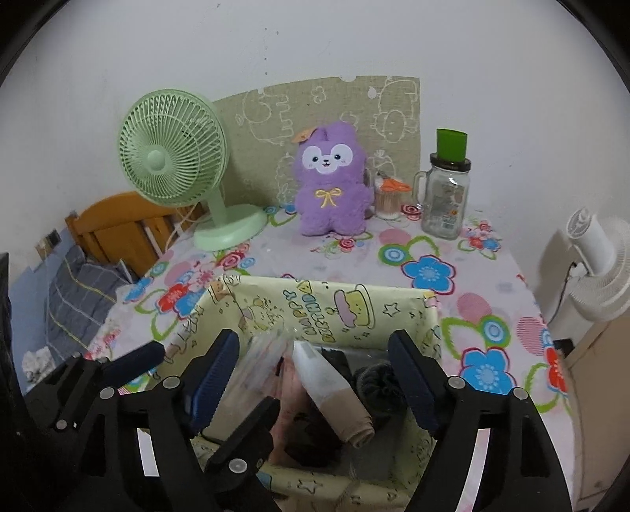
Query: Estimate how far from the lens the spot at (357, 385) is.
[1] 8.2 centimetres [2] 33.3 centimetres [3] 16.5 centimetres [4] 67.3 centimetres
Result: 3
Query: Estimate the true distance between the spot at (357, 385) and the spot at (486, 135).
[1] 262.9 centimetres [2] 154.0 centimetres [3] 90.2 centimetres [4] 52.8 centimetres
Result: 4
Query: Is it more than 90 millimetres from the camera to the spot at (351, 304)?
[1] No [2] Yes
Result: 2
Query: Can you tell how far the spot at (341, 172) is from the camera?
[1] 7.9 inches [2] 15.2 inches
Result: 2
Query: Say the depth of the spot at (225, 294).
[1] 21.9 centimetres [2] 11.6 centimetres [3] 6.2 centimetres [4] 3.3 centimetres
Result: 1
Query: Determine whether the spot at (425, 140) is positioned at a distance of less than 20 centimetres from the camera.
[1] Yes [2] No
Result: 2
